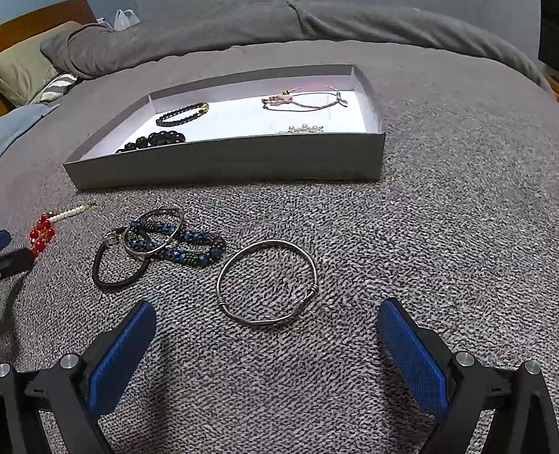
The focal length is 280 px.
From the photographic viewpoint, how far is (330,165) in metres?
0.176

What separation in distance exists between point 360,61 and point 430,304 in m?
0.463

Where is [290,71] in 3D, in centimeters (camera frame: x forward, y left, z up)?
(29.8, -1.6, 18.9)

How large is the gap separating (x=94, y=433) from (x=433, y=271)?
0.151 m

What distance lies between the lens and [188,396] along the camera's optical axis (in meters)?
0.104

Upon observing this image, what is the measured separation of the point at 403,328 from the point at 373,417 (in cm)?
4.5

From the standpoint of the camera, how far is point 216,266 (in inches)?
5.65

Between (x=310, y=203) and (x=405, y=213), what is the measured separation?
2.31 inches

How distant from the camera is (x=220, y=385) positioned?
0.353ft

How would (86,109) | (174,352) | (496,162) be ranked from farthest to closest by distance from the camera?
(86,109)
(496,162)
(174,352)

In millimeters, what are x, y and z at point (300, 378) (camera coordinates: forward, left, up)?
(107, -10, -66)

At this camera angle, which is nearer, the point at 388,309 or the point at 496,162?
the point at 388,309

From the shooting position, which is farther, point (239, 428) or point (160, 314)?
point (160, 314)

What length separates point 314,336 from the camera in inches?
4.61

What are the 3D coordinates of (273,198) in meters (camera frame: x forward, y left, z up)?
(0.176, 0.004, 0.018)

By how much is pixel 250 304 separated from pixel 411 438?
0.100 metres

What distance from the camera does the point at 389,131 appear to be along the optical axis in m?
0.226

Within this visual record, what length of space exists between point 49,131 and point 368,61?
718 mm

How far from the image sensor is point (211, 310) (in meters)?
0.127

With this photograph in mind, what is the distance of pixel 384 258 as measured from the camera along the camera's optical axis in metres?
0.134

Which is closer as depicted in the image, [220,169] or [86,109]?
[220,169]

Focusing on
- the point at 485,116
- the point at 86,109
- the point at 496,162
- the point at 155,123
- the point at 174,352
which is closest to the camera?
the point at 174,352

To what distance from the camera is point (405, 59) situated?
433 mm
